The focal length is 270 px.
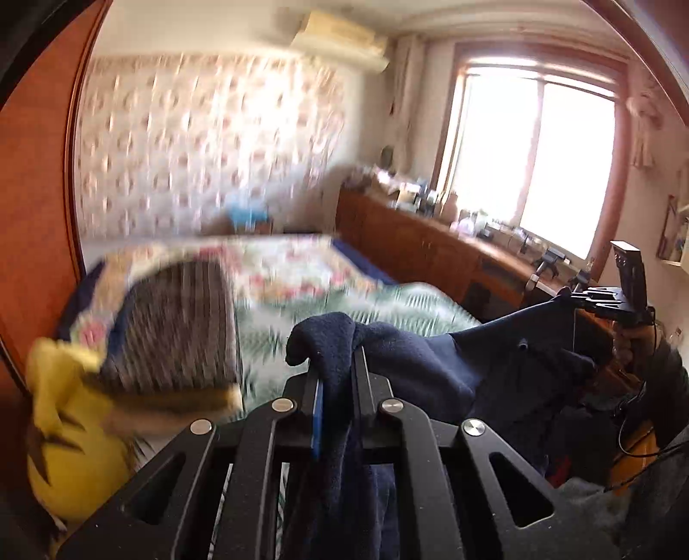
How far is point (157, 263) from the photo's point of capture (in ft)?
3.341

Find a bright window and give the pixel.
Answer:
[534,164]

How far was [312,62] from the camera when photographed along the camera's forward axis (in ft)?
5.276

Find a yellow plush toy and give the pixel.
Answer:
(69, 431)

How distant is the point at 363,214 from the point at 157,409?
2142mm

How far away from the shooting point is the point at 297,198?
2220 millimetres

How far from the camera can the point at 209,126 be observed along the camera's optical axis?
5.068ft

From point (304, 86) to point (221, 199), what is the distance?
1.163m

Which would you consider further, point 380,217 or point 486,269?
point 380,217

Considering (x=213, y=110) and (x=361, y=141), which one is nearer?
(x=213, y=110)

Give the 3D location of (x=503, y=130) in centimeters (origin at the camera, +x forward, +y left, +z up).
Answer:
(145.8, -124.7, 121.0)

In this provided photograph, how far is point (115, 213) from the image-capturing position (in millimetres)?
1451

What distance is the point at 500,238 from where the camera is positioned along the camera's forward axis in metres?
1.598

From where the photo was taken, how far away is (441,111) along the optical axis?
1.757 m

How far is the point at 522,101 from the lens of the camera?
1225 millimetres

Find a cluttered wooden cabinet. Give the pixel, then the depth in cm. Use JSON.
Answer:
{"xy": [431, 241], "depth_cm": 166.4}

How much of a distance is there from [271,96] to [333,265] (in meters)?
1.502

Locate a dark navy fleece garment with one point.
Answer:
(431, 366)

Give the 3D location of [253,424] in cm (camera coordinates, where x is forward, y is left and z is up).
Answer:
(6.7, 2.4, -3.8)

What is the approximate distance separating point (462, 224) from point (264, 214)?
4.942 ft

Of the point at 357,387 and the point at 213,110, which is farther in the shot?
the point at 213,110

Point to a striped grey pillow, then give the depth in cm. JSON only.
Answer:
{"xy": [172, 328], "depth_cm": 32.0}
